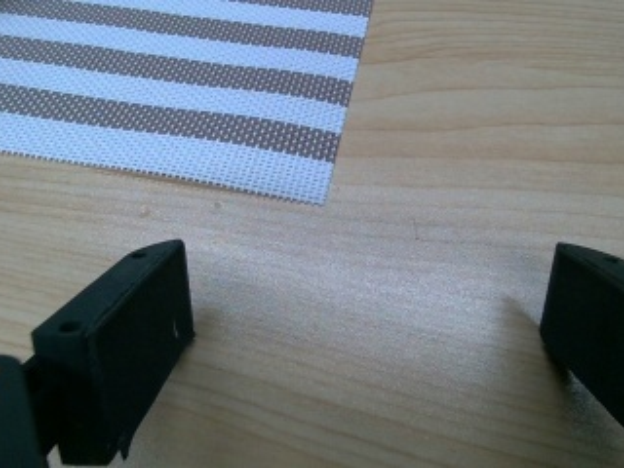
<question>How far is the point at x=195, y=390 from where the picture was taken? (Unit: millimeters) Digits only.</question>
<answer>95</answer>
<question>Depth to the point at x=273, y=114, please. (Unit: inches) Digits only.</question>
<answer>5.2</answer>
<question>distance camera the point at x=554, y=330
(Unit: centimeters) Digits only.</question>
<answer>8.6</answer>
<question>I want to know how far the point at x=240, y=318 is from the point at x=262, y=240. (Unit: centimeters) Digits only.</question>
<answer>2.1</answer>
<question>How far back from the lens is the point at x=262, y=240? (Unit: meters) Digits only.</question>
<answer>0.113</answer>
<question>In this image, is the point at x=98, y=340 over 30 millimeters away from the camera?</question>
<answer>Yep</answer>
